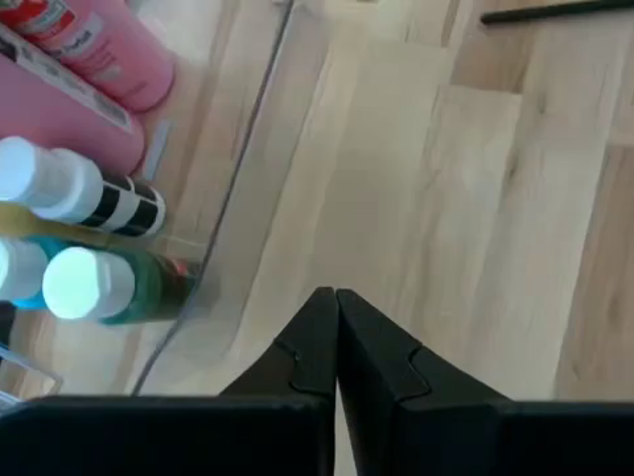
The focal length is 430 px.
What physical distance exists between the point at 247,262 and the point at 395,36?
0.520 ft

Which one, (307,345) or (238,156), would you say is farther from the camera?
(238,156)

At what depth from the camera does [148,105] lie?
27.0 cm

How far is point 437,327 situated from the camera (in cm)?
22.6

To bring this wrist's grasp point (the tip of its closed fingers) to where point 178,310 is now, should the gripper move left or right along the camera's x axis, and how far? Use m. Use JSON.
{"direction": "left", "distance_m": 0.073}

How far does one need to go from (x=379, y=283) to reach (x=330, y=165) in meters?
0.073

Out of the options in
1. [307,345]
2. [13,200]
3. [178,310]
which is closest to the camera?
[307,345]

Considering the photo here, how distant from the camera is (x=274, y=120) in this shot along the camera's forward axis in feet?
0.855

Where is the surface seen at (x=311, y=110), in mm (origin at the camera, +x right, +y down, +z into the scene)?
(-4, -76, 257)

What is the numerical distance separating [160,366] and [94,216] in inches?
3.95

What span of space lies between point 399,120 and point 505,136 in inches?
2.23

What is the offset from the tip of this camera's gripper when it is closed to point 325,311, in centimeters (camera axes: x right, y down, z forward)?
(-0.3, -0.5, -2.0)

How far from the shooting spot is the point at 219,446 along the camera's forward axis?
35 mm

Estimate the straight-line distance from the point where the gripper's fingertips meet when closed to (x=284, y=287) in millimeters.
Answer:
137

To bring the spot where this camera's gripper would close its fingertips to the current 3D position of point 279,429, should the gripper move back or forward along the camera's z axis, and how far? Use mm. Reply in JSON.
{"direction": "back", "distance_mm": 75}

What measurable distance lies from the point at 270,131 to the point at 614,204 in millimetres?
188

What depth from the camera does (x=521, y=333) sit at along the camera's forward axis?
0.219m

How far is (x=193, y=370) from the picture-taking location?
9.72 inches

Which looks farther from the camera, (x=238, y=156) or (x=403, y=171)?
(x=238, y=156)

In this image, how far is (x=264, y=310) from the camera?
24.5 centimetres

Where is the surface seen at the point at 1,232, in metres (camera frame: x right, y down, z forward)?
(-0.146, -0.003, 0.189)

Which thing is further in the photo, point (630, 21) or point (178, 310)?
point (630, 21)

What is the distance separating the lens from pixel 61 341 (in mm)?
266

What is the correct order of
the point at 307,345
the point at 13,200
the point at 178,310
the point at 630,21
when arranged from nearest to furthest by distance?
the point at 307,345 < the point at 13,200 < the point at 178,310 < the point at 630,21

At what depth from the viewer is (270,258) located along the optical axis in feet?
0.815

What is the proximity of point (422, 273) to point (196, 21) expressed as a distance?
0.717ft

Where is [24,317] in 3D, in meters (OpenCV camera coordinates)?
(-0.195, 0.053, 0.273)
